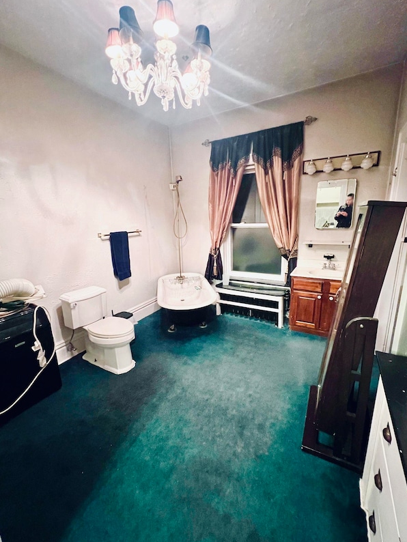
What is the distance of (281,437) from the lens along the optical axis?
1481mm

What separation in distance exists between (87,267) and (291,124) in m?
2.90

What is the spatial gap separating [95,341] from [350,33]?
3.29 m

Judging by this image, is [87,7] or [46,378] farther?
[46,378]

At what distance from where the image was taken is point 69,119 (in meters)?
2.30

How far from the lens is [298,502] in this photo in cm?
115

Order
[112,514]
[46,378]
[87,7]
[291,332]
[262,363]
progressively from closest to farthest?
[112,514] < [87,7] < [46,378] < [262,363] < [291,332]

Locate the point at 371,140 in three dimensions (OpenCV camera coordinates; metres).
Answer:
(1.79, -1.38, 2.38)

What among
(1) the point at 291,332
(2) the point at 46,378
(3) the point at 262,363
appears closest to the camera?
(2) the point at 46,378

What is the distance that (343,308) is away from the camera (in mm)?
1198

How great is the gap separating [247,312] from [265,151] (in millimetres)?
2151

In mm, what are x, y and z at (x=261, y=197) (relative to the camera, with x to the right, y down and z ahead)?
(772, -962, 2972)

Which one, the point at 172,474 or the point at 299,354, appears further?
the point at 299,354

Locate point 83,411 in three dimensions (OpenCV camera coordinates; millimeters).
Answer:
(-919, 1081, 1757)

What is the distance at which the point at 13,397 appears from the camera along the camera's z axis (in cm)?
170

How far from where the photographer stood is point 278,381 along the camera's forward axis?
1.98 meters

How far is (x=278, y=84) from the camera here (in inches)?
95.7

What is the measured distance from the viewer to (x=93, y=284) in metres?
2.66

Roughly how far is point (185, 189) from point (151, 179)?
57cm

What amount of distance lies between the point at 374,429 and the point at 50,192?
9.61 feet

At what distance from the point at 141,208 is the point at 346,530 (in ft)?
11.0

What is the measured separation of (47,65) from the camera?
2.07 metres

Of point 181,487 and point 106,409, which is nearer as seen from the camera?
point 181,487
